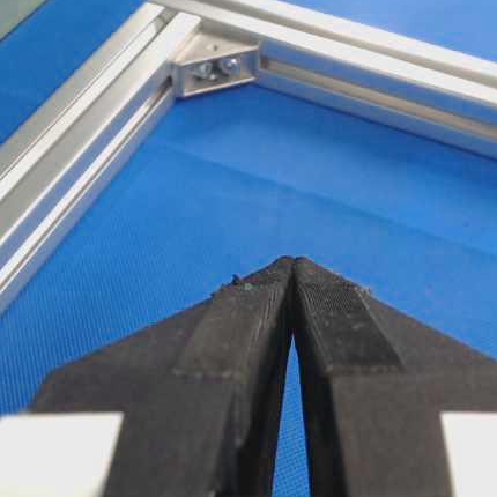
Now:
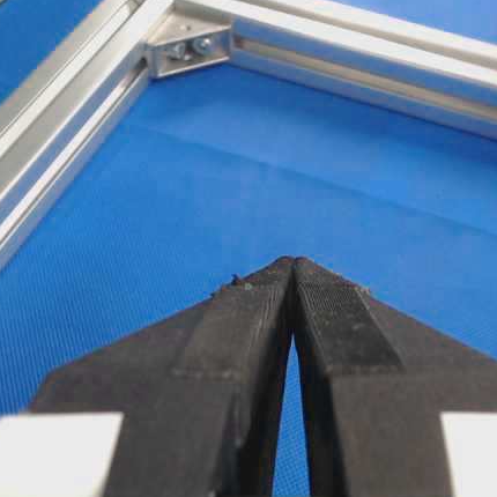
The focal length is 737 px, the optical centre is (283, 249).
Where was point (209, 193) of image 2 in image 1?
[233, 216]
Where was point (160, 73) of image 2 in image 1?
[185, 92]
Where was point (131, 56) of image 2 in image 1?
[157, 74]
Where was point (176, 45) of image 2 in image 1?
[202, 65]
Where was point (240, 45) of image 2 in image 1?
[267, 66]
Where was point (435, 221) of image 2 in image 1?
[463, 250]
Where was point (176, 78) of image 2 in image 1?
[201, 97]
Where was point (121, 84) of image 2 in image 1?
[147, 103]
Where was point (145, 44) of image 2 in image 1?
[171, 63]
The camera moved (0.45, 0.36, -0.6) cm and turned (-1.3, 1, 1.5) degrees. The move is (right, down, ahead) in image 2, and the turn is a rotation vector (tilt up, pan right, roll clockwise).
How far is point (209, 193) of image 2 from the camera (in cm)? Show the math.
Match in image 1: (233, 216)
Lens distortion: small
Without the rotation = (233, 216) rotated by (1.3, -1, -1.5) degrees = (219, 201)
Parallax in x = 219 - 209 = 10 px
Pixels from centre = 219 - 283 = -64 px
Depth = (focal length · move right - pixels from centre · move ahead) / parallax = (737 · 0.45 - (-64) · (-0.6)) / 10 = (331.65 - 38.4) / 10 = 293.25 / 10 = 29.3 cm
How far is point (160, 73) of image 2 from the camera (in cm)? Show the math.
Match in image 1: (185, 92)
Lens distortion: small
Without the rotation = (185, 92) rotated by (1.3, -1, -1.5) degrees = (167, 77)
Parallax in x = 167 - 160 = 7 px, too small to triangulate
Estimated depth ≈ 32.5 cm
